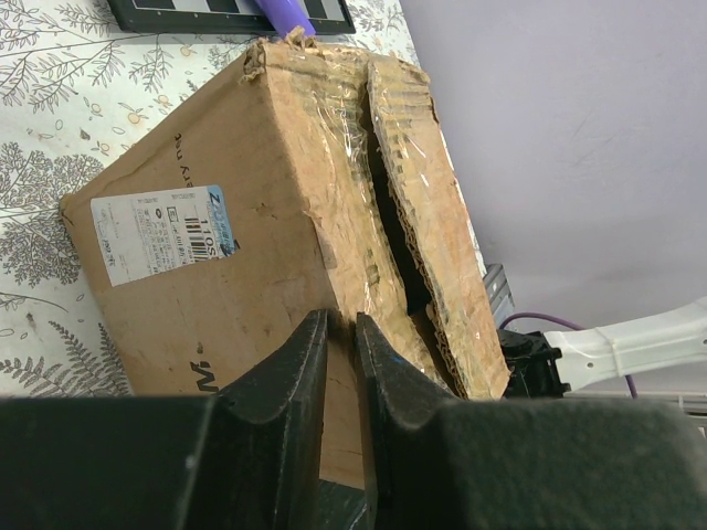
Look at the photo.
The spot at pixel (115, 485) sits 3.0 cm from the camera.
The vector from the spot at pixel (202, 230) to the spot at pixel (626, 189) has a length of 71.3 cm.
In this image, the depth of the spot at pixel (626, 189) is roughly 66.8 cm.
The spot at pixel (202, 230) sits 16.6 cm from the camera.
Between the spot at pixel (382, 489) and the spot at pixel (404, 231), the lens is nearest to the spot at pixel (382, 489).
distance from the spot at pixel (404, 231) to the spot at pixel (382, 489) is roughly 11.8 cm
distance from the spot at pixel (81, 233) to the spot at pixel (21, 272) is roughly 4.6 cm
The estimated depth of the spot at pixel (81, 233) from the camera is 24.7 cm.
